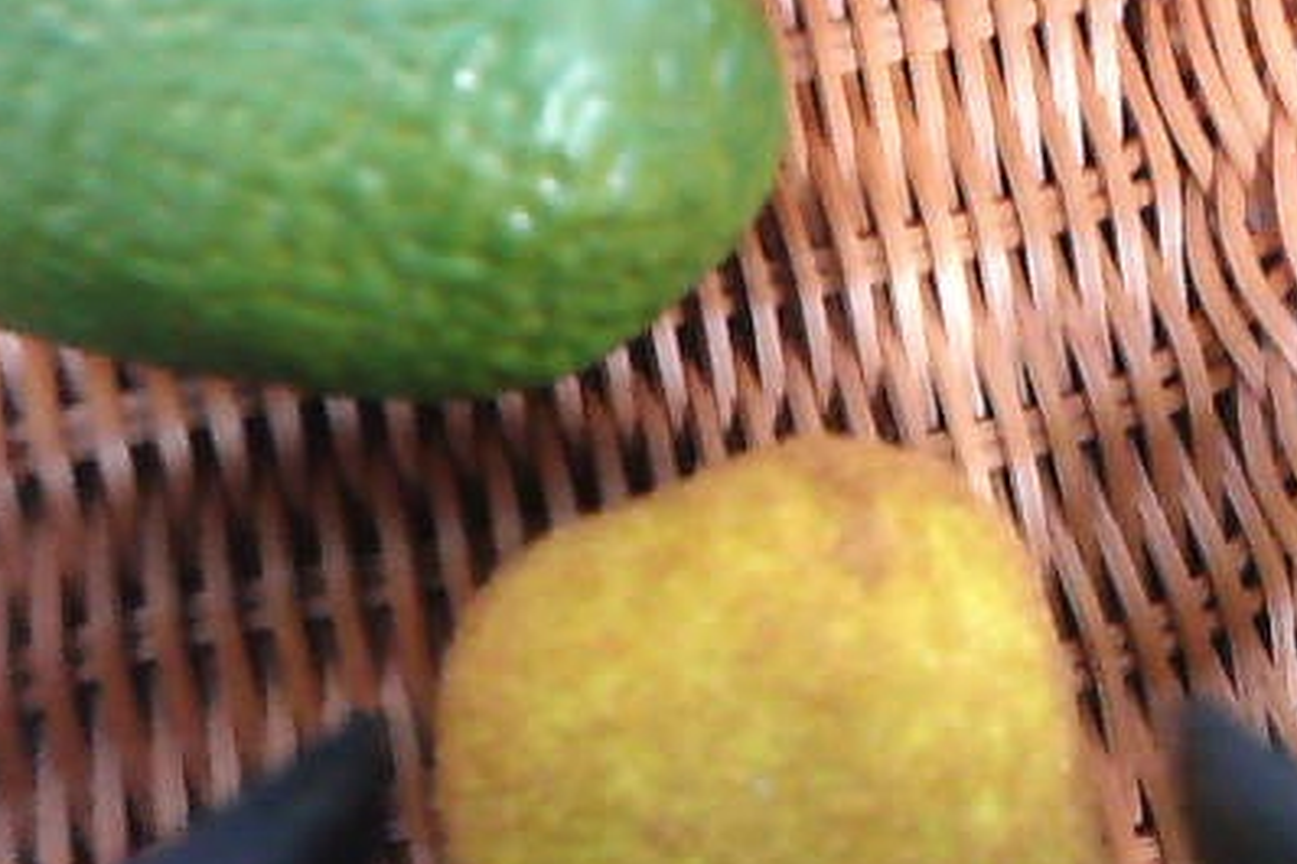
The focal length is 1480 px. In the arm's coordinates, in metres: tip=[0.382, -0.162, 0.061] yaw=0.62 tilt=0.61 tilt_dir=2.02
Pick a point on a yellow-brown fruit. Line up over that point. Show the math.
Yellow-brown fruit: pixel (783, 810)
Where the gripper would land: (798, 745)
Gap right in the picture ≈ -0.003 m
Gap up in the picture ≈ -0.005 m
Picture right, in the arm's axes = (cos(yaw), sin(yaw)) = (cos(0.62), sin(0.62)) = (0.814, 0.581)
Picture up, in the arm's axes = (-sin(yaw), cos(yaw)) = (-0.581, 0.814)
Move = gap right · picture right + gap up · picture up = -0.003 · (0.814, 0.581) + (-0.005) · (-0.581, 0.814) = (0.000, -0.006) m
Goal = tip + move = (0.382, -0.162) + (0.000, -0.006) = (0.382, -0.168) m
Length of the move = √(0.000² + (-0.006)²) = 0.006 m
Lined up before moving (within 0.02 m)? 0.006 < 0.02, so yes
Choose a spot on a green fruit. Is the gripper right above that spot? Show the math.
Green fruit: pixel (239, 1)
Where the gripper would land: (798, 745)
Gap right in the picture ≈ -0.041 m
Gap up in the picture ≈ 0.049 m
Picture right, in the arm's axes = (cos(yaw), sin(yaw)) = (cos(0.62), sin(0.62)) = (0.814, 0.581)
Picture up, in the arm's axes = (-sin(yaw), cos(yaw)) = (-0.581, 0.814)
Move = gap right · picture right + gap up · picture up = -0.041 · (0.814, 0.581) + 0.049 · (-0.581, 0.814) = (-0.062, 0.016) m
Goal = tip + move = (0.382, -0.162) + (-0.062, 0.016) = (0.320, -0.146) m
Length of the move = √((-0.062)² + 0.016²) = 0.064 m
Lined up (within 0.02 m)? 0.064 ≥ 0.02, so no
